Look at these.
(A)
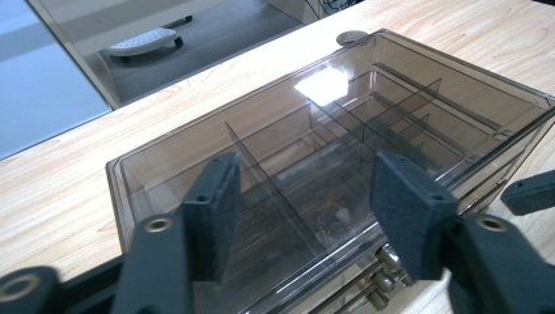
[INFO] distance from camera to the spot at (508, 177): 7.7 inches.
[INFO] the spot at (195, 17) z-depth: 73.7 inches.
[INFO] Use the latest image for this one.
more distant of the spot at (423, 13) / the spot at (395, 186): The spot at (423, 13).
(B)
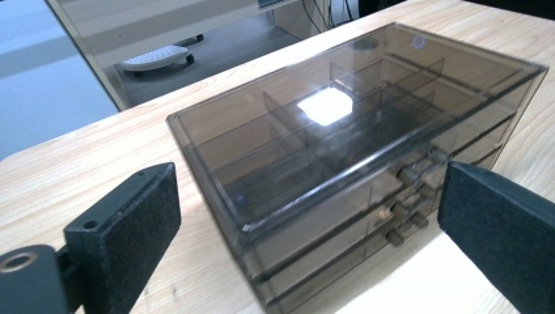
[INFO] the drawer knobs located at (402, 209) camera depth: 7.4 inches.
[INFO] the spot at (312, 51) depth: 18.5 inches.
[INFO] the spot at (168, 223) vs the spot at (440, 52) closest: The spot at (168, 223).
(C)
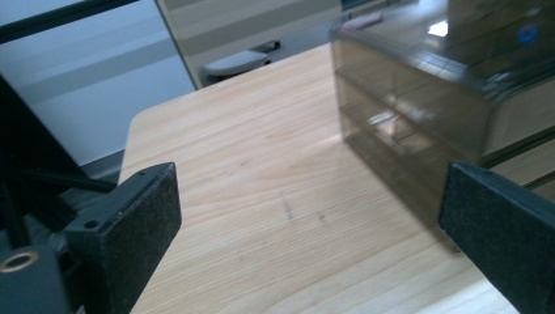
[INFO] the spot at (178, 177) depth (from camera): 10.9 inches.
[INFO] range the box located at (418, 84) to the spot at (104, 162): 58.0 inches.
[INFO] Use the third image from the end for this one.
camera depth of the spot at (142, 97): 53.8 inches.
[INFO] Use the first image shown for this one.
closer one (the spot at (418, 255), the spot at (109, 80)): The spot at (418, 255).
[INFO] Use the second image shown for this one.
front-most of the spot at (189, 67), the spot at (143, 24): The spot at (143, 24).
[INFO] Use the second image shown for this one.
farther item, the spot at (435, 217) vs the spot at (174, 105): The spot at (174, 105).
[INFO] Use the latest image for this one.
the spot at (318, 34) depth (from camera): 79.8 inches.
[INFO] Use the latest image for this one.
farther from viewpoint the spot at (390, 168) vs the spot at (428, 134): The spot at (390, 168).
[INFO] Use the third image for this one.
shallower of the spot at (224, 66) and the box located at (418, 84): The box located at (418, 84).
